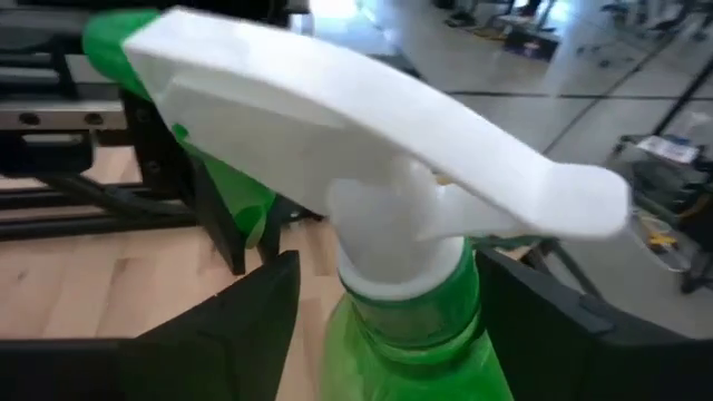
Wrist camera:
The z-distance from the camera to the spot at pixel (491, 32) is 4.21 m.
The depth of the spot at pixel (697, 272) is 1.66 m.
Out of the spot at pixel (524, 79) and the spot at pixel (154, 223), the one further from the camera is the spot at pixel (524, 79).
